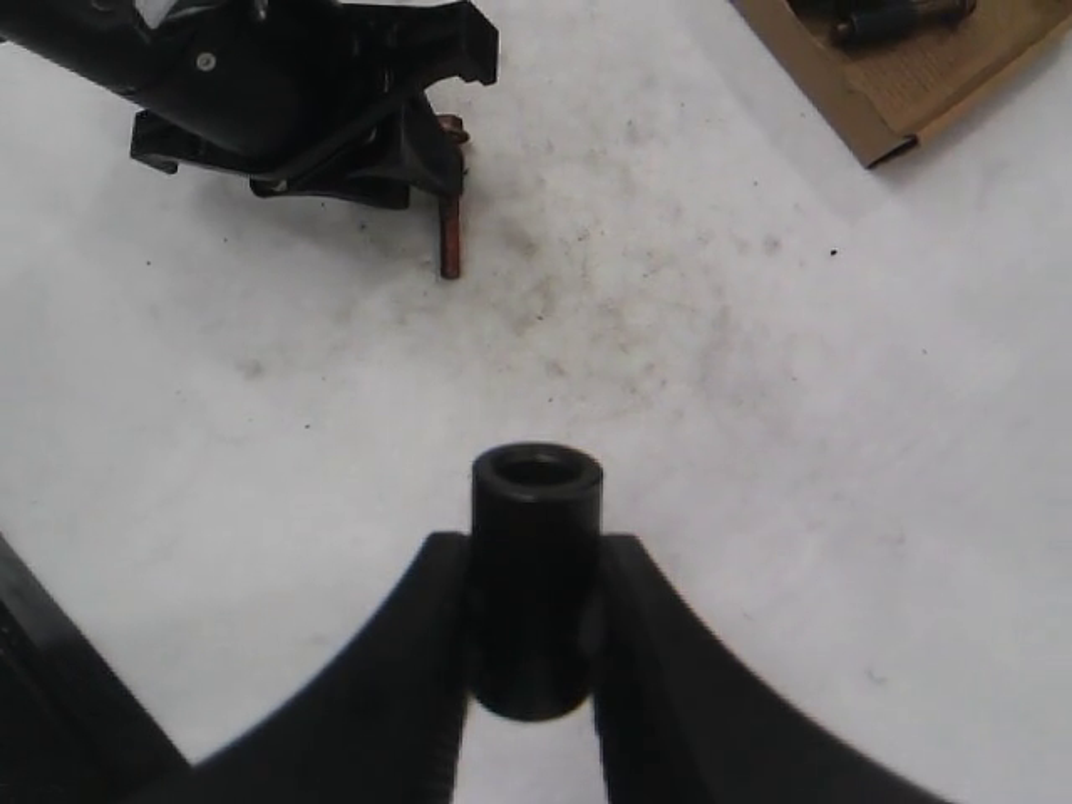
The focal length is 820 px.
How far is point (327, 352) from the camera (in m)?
0.374
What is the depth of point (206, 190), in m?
0.376
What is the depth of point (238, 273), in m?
0.374
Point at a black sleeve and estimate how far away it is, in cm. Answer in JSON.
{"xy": [533, 503], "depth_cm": 10.3}
